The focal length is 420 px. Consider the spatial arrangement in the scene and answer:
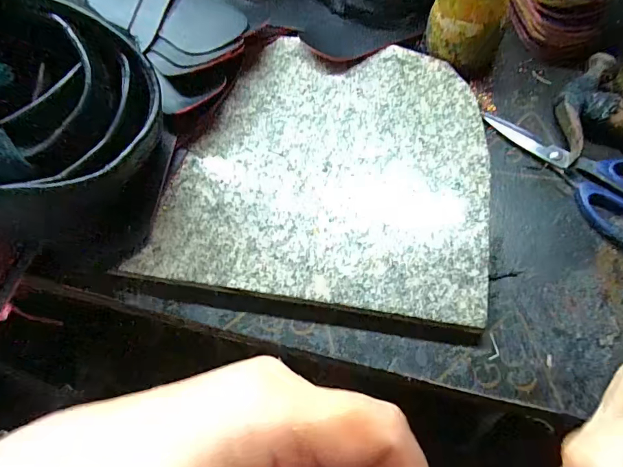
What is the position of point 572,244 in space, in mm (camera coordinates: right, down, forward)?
(215, 9, 338)

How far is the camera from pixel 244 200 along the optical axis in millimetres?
367

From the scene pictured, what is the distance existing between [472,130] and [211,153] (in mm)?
239

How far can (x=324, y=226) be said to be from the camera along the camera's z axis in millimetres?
349

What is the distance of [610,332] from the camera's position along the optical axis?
0.306 m

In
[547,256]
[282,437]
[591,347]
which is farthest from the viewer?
[547,256]

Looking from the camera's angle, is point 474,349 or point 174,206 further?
point 174,206

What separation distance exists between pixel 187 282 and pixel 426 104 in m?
0.266

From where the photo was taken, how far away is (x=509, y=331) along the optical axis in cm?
31.5

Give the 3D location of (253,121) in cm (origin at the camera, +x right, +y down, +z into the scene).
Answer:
(-5.5, -10.6, 40.1)

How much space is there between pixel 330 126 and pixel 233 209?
0.117 m

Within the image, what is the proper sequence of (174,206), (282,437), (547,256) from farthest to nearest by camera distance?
(174,206) → (547,256) → (282,437)

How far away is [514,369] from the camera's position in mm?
304

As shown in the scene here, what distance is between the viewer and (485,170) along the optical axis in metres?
0.356

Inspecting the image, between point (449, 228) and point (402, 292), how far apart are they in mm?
68

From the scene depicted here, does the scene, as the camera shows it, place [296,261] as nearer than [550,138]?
Yes

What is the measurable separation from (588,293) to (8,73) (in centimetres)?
46.5

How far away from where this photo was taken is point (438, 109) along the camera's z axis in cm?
38.6

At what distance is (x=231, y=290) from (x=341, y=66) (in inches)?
9.67

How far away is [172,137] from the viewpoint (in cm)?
38.8

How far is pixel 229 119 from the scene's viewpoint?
40.5 centimetres

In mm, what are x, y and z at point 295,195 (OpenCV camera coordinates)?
(-14, -33, 363)
